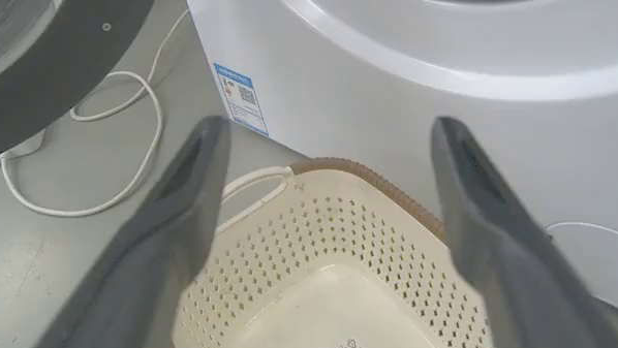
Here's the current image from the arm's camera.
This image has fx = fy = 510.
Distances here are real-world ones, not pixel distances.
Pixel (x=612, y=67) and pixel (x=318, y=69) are 0.275 m apart.
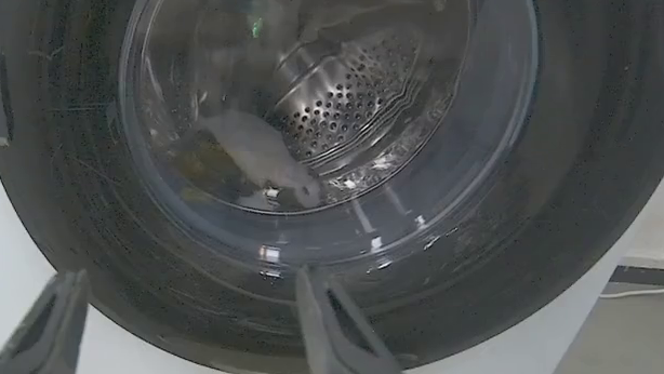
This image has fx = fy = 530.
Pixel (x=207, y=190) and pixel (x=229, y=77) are 0.102 m apart.
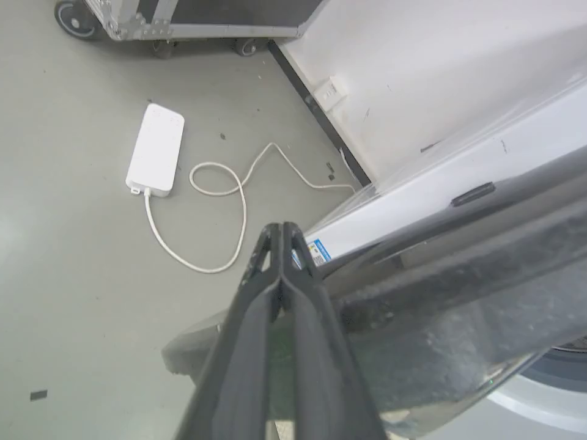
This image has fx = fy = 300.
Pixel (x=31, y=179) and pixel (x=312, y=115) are 0.951 m apart.
